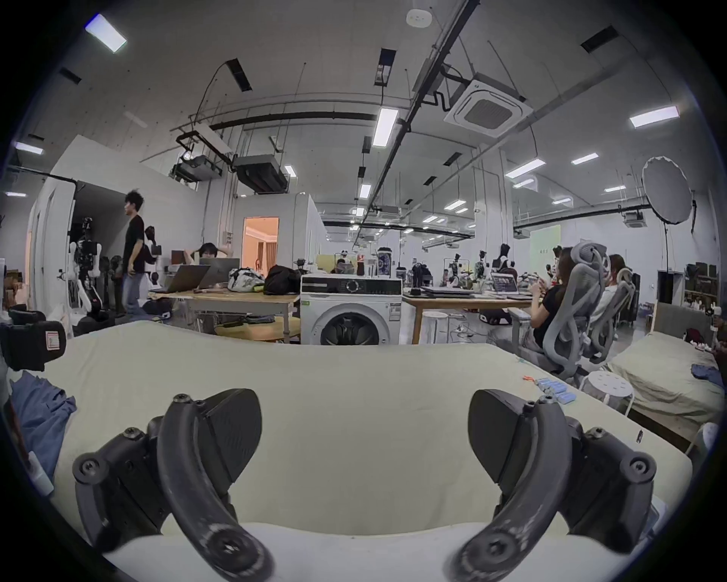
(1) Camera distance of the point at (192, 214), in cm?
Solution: Roughly 431 cm.
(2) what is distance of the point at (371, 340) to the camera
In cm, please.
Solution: Roughly 129 cm.
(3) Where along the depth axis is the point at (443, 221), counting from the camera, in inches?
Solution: Roughly 308 in.
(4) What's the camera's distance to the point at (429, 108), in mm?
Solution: Roughly 3998 mm.
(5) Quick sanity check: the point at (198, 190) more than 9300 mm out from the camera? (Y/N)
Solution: N.
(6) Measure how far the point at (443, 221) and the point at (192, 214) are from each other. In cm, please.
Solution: Roughly 849 cm.
